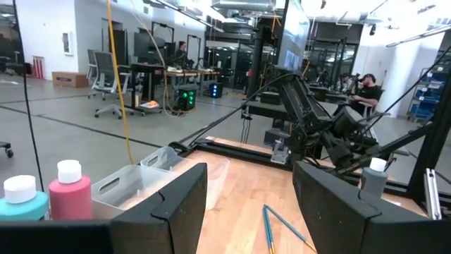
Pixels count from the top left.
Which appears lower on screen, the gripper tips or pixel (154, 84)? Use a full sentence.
In the 2D image, the gripper tips appear lower than pixel (154, 84).
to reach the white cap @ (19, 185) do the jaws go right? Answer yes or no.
No.
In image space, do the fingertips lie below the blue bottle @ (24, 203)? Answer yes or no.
No.
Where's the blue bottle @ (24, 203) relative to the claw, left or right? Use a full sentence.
For alignment with the blue bottle @ (24, 203), the direction of travel is left.
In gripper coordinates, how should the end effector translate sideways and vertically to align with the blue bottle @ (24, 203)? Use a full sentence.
To center the blue bottle @ (24, 203) on the tool axis, the gripper moves 249 mm left and 117 mm down.
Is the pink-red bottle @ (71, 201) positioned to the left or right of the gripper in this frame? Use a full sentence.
To bring the tool in line with the pink-red bottle @ (71, 201), nudge it left.
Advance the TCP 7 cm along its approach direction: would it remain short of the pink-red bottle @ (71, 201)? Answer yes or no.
Yes.
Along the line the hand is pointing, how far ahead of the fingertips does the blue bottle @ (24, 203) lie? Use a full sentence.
The forward distance from the fingertips along the gripper's pointing direction to the blue bottle @ (24, 203) is 122 mm.
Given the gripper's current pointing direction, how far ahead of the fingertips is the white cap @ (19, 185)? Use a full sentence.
The remaining forward travel before the fingers are even with the white cap @ (19, 185) is 126 mm.
